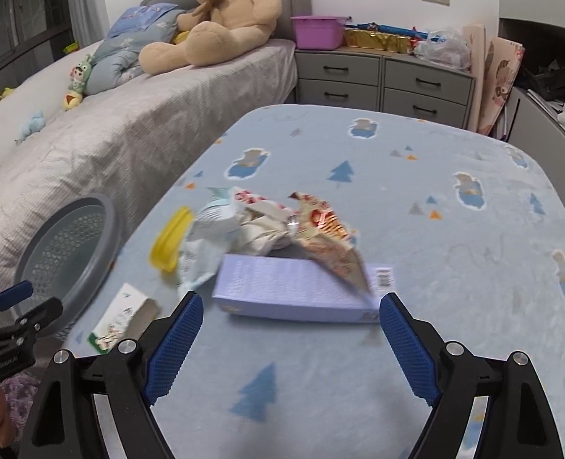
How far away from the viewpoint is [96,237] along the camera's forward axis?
16.38 inches

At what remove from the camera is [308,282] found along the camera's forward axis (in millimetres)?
203

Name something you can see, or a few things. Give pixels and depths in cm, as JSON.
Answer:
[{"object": "loose pile mid-table", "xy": [480, 239], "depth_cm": 24.7}]

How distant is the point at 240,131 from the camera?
481mm

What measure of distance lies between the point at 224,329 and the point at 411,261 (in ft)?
0.653

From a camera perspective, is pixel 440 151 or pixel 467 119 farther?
pixel 467 119

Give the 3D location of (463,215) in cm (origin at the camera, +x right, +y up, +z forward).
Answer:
(23.5, 1.7, 27.5)

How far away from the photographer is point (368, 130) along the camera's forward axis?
1.437ft

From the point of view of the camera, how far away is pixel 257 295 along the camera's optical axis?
196 millimetres

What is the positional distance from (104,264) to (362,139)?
0.440 meters

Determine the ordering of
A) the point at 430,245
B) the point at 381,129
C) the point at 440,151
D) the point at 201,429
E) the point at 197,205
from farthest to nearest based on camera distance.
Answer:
the point at 381,129 > the point at 440,151 > the point at 197,205 > the point at 430,245 > the point at 201,429

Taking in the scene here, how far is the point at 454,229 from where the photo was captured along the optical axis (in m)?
0.263

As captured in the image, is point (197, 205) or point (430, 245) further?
point (197, 205)

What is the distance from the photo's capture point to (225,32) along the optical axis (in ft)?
2.382

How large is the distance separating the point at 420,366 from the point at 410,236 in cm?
22.5

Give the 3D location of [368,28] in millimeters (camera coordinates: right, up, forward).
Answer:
(472, 1127, 1056)

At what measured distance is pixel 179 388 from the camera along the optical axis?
0.598 feet
